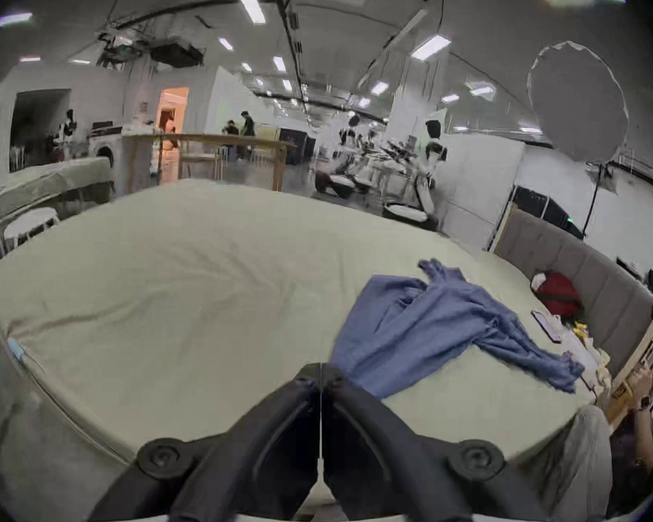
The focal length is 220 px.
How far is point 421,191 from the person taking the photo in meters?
2.567

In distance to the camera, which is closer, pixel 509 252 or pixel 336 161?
pixel 509 252

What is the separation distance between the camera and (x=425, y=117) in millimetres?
4857

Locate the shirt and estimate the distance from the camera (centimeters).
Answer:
(433, 329), 35.8 centimeters

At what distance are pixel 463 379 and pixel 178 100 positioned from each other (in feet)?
27.051

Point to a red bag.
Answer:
[557,291]

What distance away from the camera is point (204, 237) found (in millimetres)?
487

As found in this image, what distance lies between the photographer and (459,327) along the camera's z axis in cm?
37.1

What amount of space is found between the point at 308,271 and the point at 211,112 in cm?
728.2

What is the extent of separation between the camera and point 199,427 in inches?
5.80

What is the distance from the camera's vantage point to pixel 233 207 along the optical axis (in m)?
0.740

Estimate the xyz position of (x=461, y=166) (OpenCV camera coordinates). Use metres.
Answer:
(2.147, -1.519, 2.951)

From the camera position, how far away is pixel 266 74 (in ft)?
19.535

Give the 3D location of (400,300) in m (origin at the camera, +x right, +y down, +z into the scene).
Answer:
(0.149, 0.079, 0.427)

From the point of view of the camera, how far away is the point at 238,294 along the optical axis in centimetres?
34.2

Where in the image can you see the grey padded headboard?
[598,274]

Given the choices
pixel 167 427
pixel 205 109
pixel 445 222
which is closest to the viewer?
pixel 167 427

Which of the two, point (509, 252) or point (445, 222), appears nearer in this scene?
point (509, 252)

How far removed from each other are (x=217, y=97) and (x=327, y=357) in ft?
25.457

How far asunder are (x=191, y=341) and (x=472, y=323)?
1.633 ft
